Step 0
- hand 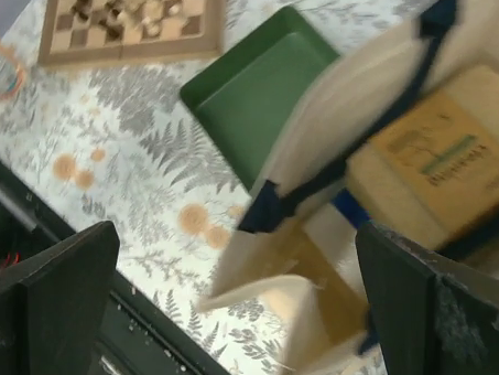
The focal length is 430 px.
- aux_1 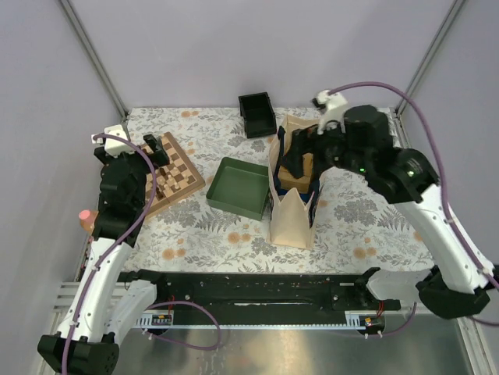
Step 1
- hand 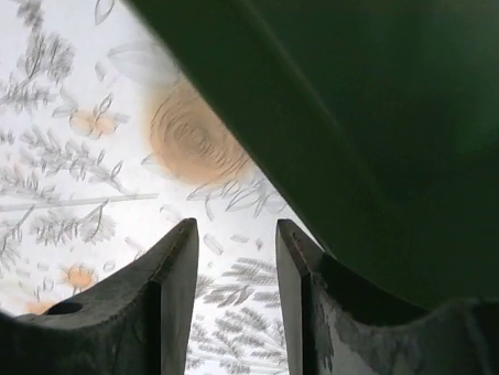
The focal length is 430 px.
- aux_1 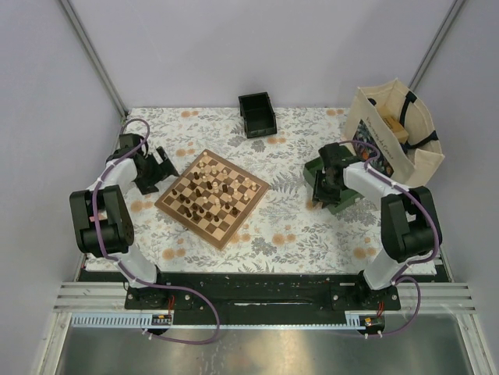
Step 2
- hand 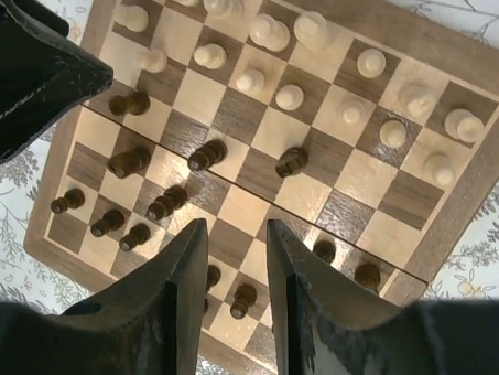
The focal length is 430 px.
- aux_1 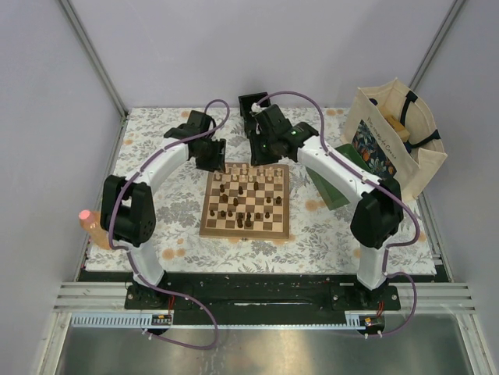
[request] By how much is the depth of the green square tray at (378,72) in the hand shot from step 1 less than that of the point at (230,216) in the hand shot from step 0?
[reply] 40.5cm
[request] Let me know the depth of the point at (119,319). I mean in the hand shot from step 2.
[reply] Roughly 6.8cm
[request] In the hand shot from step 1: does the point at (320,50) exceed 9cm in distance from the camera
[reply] Yes
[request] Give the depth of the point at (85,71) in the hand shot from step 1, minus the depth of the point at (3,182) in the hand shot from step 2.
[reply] -22.7cm
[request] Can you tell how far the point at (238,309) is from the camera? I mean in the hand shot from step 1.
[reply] Roughly 22.9cm
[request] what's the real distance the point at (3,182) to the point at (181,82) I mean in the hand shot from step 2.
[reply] Roughly 20.8cm
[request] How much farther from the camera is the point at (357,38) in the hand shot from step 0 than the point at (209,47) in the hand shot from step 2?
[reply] 28.0cm
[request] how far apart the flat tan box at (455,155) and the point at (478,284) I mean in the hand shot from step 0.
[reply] Roughly 29.1cm
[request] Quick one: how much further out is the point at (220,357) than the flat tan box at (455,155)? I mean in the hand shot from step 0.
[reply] Roughly 16.5cm
